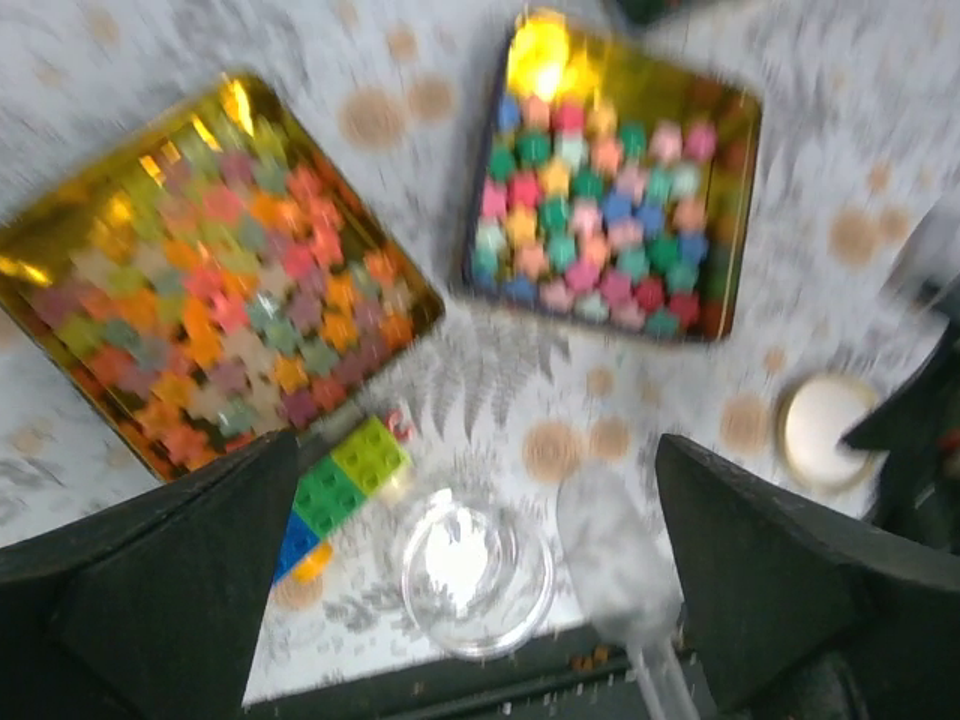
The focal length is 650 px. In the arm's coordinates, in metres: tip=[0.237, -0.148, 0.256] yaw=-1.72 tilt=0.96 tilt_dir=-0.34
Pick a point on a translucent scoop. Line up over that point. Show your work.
Translucent scoop: pixel (621, 576)
Going straight down, the gripper lands at: (378, 423)
Gap right in the image ≈ 0.167 m
Gap up in the image ≈ -0.104 m
Image right, in the arm's axes = (cos(yaw), sin(yaw)) = (cos(-1.72), sin(-1.72)) = (-0.149, -0.989)
Image up, in the arm's axes = (-sin(yaw), cos(yaw)) = (0.989, -0.149)
Move = gap right · image right + gap up · image up = 0.167 · (-0.149, -0.989) + (-0.104) · (0.989, -0.149) = (-0.128, -0.150) m
Target = tip + move = (0.237, -0.148) + (-0.128, -0.150) = (0.109, -0.298) m
Distance to move = √((-0.128)² + (-0.150)²) = 0.197 m
Lined up to begin with (within 0.02 m)? 0.197 ≥ 0.02, so no
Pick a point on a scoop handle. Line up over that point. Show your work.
Scoop handle: pixel (662, 681)
Going straight down, the gripper lands at: (378, 423)
Gap right in the image ≈ 0.196 m
Gap up in the image ≈ -0.176 m
Image right, in the arm's axes = (cos(yaw), sin(yaw)) = (cos(-1.72), sin(-1.72)) = (-0.149, -0.989)
Image up, in the arm's axes = (-sin(yaw), cos(yaw)) = (0.989, -0.149)
Move = gap right · image right + gap up · image up = 0.196 · (-0.149, -0.989) + (-0.176) · (0.989, -0.149) = (-0.203, -0.168) m
Target = tip + move = (0.237, -0.148) + (-0.203, -0.168) = (0.034, -0.316) m
Distance to move = √((-0.203)² + (-0.168)²) = 0.264 m
Lined up to begin with (within 0.02 m)? 0.264 ≥ 0.02, so no
